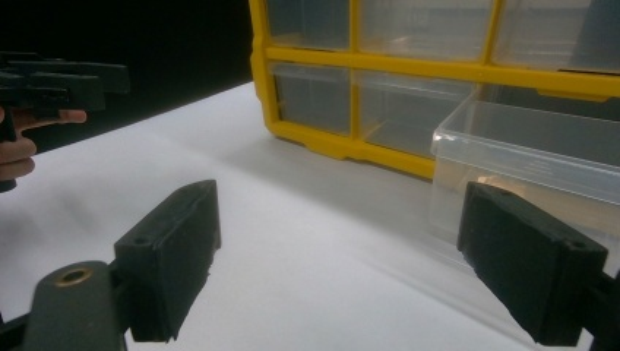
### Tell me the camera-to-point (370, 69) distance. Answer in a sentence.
It's about 30.7cm away.

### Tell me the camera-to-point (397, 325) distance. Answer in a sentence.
It's about 20.1cm away.

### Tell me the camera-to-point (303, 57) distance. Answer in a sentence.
It's about 35.2cm away.

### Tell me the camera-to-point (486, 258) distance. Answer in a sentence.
It's about 8.4cm away.

